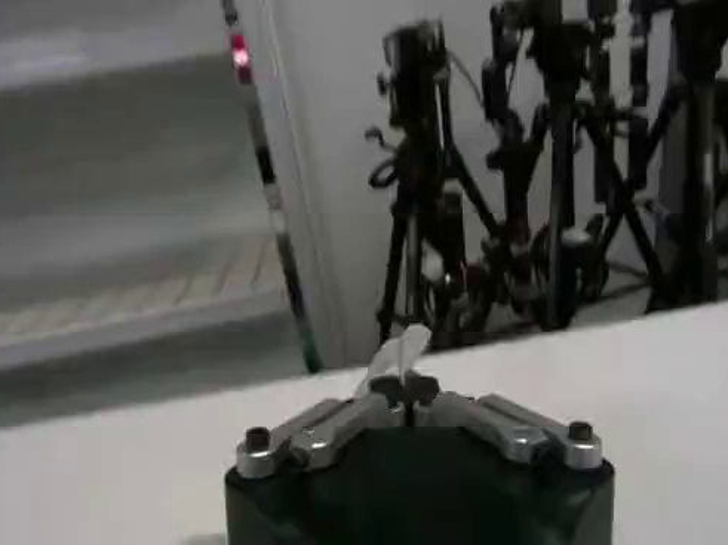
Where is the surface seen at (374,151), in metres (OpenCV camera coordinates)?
(0.027, -0.293, 1.202)

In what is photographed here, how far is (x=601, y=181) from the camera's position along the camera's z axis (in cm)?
98.1

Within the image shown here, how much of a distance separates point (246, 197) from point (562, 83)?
0.660 meters

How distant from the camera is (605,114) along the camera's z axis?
0.912 meters

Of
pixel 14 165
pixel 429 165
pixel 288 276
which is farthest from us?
pixel 14 165

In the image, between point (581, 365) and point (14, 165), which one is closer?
point (581, 365)

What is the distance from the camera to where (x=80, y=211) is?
1.051 metres

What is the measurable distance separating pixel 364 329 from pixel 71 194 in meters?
0.733

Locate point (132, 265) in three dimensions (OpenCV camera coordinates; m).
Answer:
(-0.461, -0.013, 1.005)

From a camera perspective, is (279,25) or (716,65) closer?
(716,65)

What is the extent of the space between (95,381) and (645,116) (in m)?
1.353

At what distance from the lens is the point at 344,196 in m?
1.240

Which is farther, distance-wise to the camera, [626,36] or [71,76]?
[626,36]

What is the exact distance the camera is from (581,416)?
27.2 centimetres

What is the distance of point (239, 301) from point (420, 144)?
39.1 centimetres

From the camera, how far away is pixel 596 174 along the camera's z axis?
990 mm

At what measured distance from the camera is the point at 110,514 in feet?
0.901

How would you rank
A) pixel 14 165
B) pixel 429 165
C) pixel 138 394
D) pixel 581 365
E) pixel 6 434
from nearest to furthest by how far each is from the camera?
pixel 581 365
pixel 6 434
pixel 429 165
pixel 14 165
pixel 138 394

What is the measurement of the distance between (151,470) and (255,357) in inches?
35.37

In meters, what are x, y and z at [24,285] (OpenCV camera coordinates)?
(-0.671, 0.025, 1.001)

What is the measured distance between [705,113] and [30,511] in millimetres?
1063

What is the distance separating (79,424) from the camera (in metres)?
0.364

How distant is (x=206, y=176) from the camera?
1.050 m
